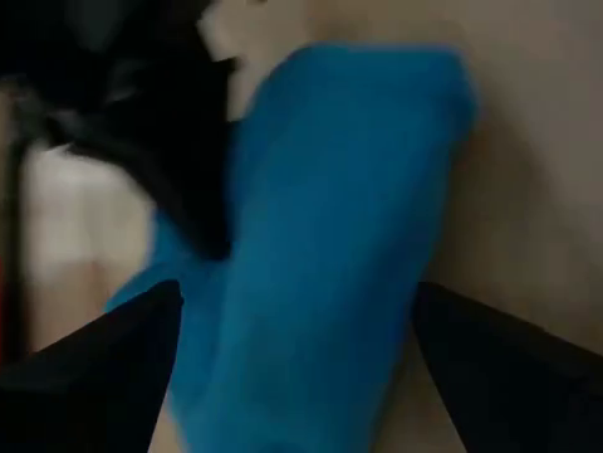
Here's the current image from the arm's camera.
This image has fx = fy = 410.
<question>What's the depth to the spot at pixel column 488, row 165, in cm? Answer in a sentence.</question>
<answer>The spot at pixel column 488, row 165 is at a depth of 12.5 cm.</answer>
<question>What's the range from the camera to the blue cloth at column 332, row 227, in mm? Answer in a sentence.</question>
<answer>Relative to the camera, the blue cloth at column 332, row 227 sits at a depth of 117 mm.</answer>
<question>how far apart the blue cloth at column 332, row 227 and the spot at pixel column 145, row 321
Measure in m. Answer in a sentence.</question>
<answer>The Euclidean distance from the blue cloth at column 332, row 227 to the spot at pixel column 145, row 321 measures 0.059 m.</answer>
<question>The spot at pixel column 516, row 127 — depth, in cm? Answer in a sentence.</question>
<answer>The estimated depth of the spot at pixel column 516, row 127 from the camera is 12.1 cm.</answer>
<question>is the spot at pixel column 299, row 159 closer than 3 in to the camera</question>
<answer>no</answer>
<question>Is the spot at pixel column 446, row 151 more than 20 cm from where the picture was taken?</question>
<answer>no</answer>
